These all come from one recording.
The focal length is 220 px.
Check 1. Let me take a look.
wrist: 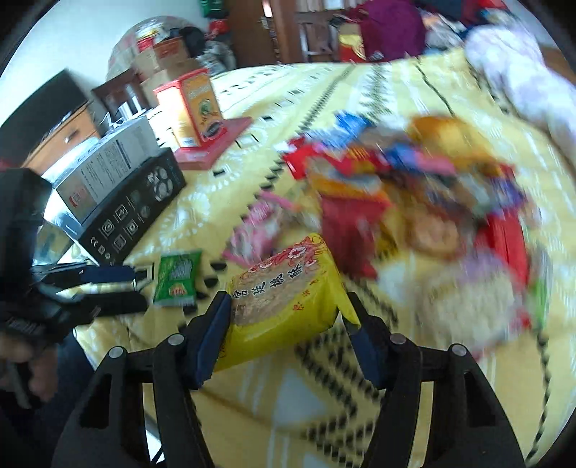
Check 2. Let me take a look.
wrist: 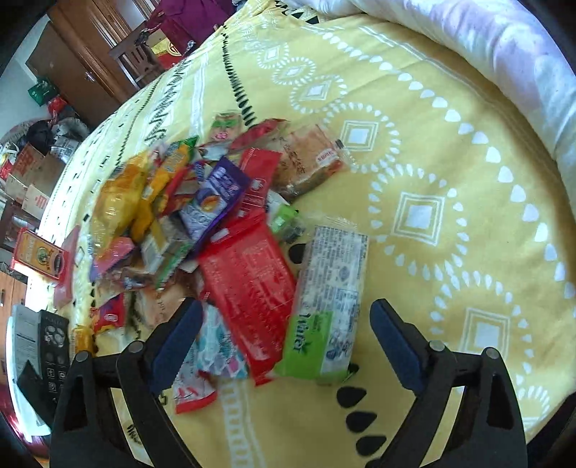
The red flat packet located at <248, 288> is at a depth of 153 millimeters.
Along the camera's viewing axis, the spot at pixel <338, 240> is 144 millimeters out.
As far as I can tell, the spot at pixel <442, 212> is 139 millimeters from the camera.
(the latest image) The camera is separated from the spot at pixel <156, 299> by 176 millimeters.
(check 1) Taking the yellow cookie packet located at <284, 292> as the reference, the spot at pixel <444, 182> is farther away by 57 millimeters.
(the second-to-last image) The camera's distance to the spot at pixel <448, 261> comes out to 161 millimeters.
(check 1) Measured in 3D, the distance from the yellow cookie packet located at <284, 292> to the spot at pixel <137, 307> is 99 millimeters.
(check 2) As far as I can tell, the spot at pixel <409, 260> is 140 millimeters from the camera.
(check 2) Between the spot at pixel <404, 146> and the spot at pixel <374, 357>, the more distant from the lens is the spot at pixel <404, 146>.
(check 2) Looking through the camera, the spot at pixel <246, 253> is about 159 millimeters away.
